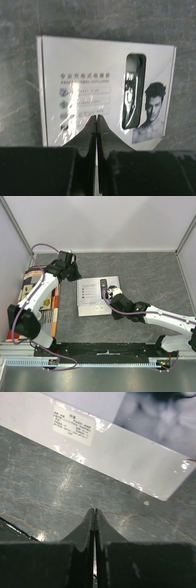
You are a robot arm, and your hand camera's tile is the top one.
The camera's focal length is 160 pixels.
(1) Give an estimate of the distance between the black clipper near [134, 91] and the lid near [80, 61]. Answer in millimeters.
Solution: I get 124 millimeters.
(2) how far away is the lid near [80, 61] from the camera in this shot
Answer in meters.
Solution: Estimated at 0.254 meters.
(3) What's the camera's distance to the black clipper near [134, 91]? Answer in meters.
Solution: 0.312 meters, roughly.
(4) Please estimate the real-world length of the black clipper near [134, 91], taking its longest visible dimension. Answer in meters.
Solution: 0.148 meters or so.
